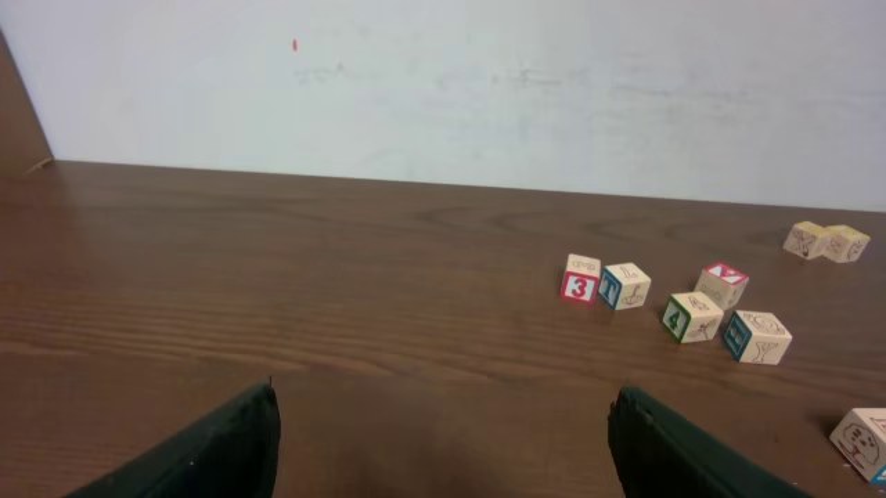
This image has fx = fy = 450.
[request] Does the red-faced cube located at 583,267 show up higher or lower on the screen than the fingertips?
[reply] In the photo, the red-faced cube located at 583,267 appears higher than the fingertips.
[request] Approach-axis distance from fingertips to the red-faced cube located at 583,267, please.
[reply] About 28.4 cm.
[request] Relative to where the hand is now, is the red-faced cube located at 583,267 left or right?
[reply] I'd say right.
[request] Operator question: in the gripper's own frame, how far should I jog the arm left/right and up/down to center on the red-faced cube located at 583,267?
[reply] It's 12.2 cm to the right and 11.9 cm down.
